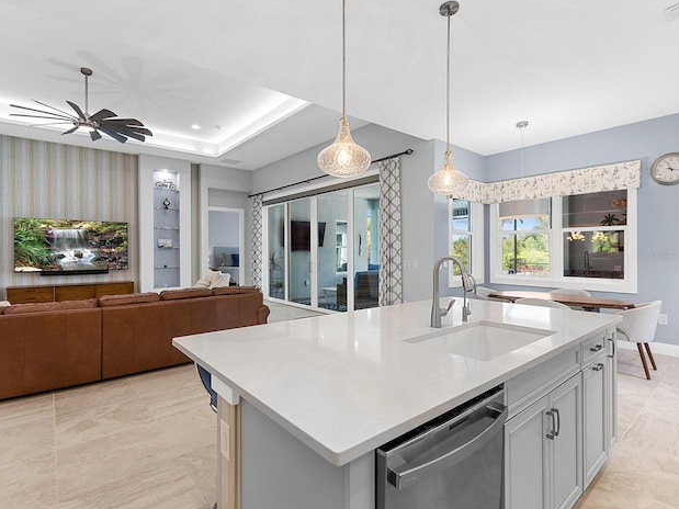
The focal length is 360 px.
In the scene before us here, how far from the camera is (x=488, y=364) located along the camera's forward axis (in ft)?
3.89

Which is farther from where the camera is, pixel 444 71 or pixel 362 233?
pixel 362 233

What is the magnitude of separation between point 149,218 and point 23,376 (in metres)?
4.19

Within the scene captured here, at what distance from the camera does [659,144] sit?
4.04m

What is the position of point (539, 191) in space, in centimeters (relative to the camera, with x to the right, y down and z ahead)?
(279, -88, 496)

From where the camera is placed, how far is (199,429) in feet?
8.03

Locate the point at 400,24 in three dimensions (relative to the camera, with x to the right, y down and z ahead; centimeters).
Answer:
(41, -152, 237)

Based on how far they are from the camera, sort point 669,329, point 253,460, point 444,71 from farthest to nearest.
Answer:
1. point 669,329
2. point 444,71
3. point 253,460

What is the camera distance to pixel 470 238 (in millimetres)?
5562

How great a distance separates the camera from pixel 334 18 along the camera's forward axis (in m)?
2.30

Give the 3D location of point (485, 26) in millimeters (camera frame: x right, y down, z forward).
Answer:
(985, -1533, 2410)

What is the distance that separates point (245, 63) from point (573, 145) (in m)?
4.29

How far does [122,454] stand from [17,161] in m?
5.85

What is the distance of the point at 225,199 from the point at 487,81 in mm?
6221

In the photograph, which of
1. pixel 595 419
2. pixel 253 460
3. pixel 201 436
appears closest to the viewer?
pixel 253 460

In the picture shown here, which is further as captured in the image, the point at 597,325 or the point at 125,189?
the point at 125,189

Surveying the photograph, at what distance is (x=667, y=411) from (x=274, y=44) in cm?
401

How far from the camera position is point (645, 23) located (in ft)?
7.83

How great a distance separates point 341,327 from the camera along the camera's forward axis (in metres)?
1.78

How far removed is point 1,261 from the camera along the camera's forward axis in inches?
219

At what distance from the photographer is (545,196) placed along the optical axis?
491 centimetres

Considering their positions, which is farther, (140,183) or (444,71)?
(140,183)

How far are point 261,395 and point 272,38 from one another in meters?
2.45
